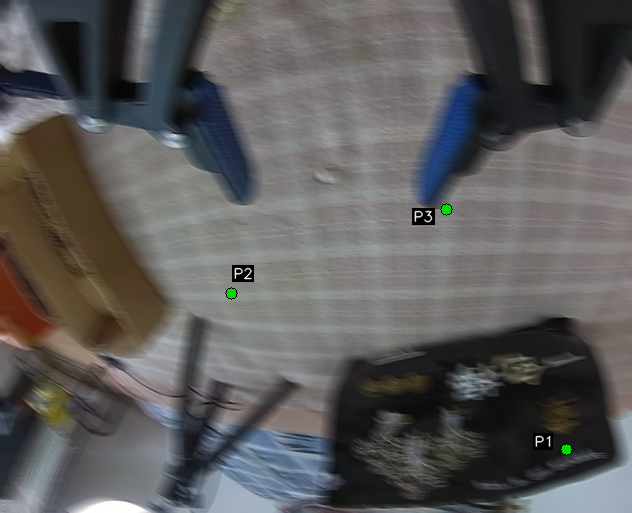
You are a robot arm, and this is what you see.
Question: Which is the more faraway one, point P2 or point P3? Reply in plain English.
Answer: Farther: point P2

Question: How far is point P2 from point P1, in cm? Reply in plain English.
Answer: They're about 30.4 cm apart.

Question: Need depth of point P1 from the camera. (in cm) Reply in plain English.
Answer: 11.9 cm.

